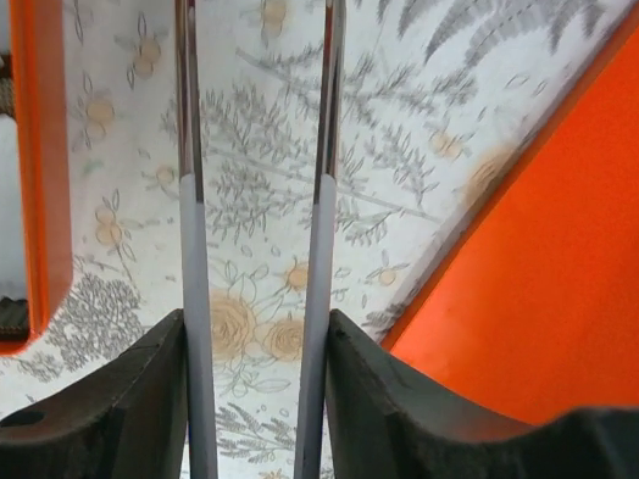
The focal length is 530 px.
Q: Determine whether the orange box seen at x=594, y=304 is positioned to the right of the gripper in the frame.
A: yep
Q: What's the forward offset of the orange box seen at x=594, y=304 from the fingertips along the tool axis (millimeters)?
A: Approximately 95 millimeters.
